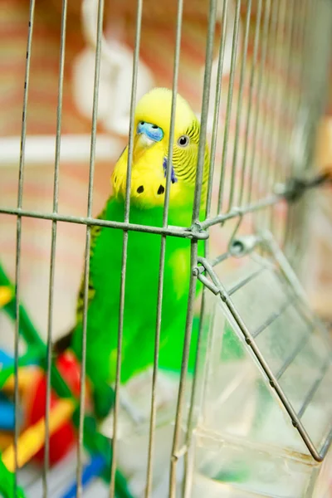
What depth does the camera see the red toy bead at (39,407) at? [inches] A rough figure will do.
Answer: 13
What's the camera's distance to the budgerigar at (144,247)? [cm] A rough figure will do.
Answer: 26
